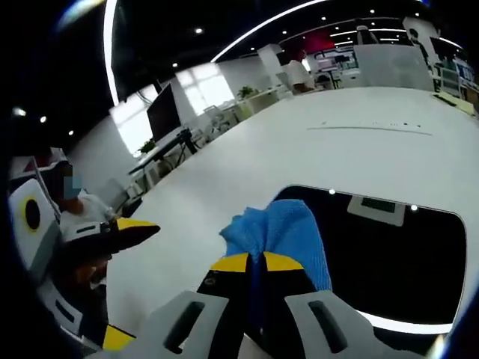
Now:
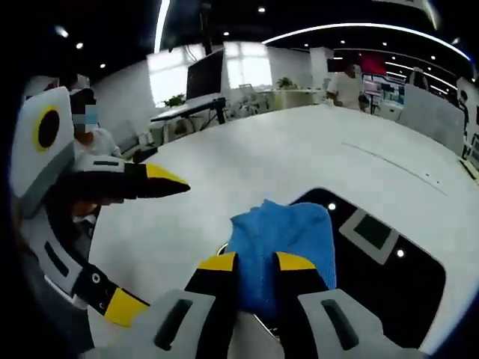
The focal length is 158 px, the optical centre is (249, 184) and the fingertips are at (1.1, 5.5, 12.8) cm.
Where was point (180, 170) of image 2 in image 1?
[166, 210]
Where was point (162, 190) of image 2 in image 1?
[137, 238]
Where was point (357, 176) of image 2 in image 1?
[329, 157]
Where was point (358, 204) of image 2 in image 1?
[337, 189]
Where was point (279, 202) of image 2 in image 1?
[260, 207]
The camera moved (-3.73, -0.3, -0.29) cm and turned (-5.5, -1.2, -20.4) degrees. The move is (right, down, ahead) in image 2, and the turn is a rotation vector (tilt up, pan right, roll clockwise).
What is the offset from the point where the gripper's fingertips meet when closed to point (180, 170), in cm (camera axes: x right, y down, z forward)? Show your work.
In image 1: (166, 210)
Lens distortion: too large to triangulate
Depth ≈ 31.8 cm
Right of the camera ≈ -14.8 cm
Down from the camera ≈ -3.1 cm
Offset = (right, down, depth) - fingertips = (-14.8, -3.1, 31.8) - (1.1, 5.5, 12.8) = (-15.9, -8.6, 19.0) cm
Would the fingertips close on that exact spot? no
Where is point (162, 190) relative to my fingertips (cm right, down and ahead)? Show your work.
In image 1: (137, 238)
Lens distortion: too large to triangulate
Depth ≈ 13.4 cm
Right of the camera ≈ -8.3 cm
Down from the camera ≈ 0.5 cm
Offset = (right, down, depth) - fingertips = (-8.3, 0.5, 13.4) - (1.1, 5.5, 12.8) = (-9.4, -5.0, 0.6) cm
Would the fingertips close on that exact spot? no
